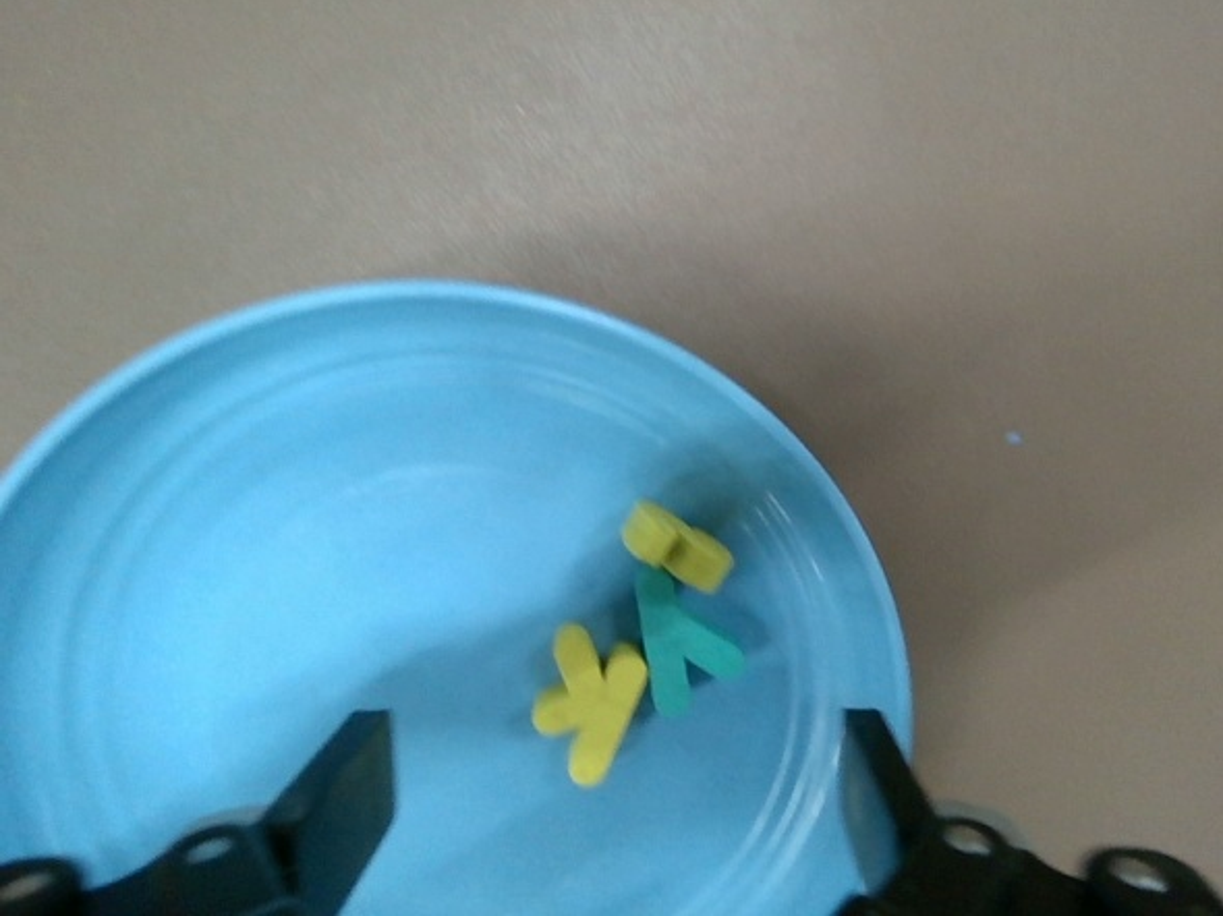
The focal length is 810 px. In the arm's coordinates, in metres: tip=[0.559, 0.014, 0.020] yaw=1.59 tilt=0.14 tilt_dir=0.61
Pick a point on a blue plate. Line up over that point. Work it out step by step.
Blue plate: pixel (251, 546)
Going straight down, the gripper lands at: (618, 692)
Gap right in the picture ≈ -0.077 m
Gap up in the picture ≈ 0.035 m
Picture right, in the arm's axes = (cos(yaw), sin(yaw)) = (cos(1.59), sin(1.59)) = (-0.019, 1.000)
Picture up, in the arm's axes = (-sin(yaw), cos(yaw)) = (-1.000, -0.019)
Move = gap right × picture right + gap up × picture up = -0.077 × (-0.019, 1.000) + 0.035 × (-1.000, -0.019) = (-0.034, -0.078) m
Target = tip + move = (0.559, 0.014) + (-0.034, -0.078) = (0.525, -0.064) m
Length of the move = √((-0.034)² + (-0.078)²) = 0.085 m
Lined up to begin with (within 0.02 m)? 0.085 ≥ 0.02, so no
